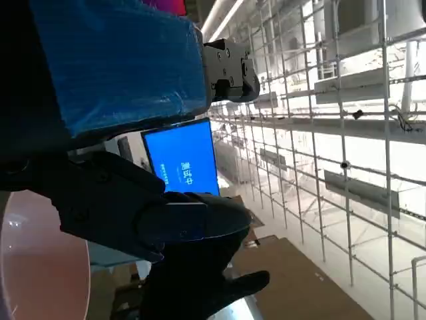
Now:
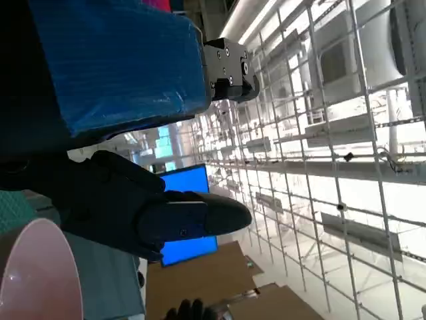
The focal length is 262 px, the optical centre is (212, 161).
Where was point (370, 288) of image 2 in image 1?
[365, 241]
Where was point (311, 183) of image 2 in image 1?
[317, 141]
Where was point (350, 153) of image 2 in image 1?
[359, 111]
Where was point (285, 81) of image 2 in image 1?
[297, 31]
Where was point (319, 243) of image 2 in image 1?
[319, 199]
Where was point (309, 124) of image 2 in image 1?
[320, 79]
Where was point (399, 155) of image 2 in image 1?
[410, 113]
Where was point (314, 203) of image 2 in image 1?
[318, 160]
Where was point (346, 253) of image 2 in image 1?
[345, 209]
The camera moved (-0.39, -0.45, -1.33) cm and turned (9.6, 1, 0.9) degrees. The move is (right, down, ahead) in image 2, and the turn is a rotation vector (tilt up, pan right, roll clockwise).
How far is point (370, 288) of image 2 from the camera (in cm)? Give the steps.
Same point in image 1: (365, 241)
Lens distortion: small
Corrected for the turn = (365, 241) rotated by (-9.6, -1, -0.9) degrees = (371, 288)
Shift in x = 371 - 370 = 1 px, too small to triangulate
Estimated depth: about 266.6 cm
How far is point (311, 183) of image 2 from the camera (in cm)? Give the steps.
Same point in image 1: (317, 141)
Lens distortion: small
Corrected for the turn = (317, 141) rotated by (-9.6, -1, -0.9) degrees = (312, 183)
Shift in x = 312 - 311 = 1 px, too small to triangulate
Estimated depth: about 340.5 cm
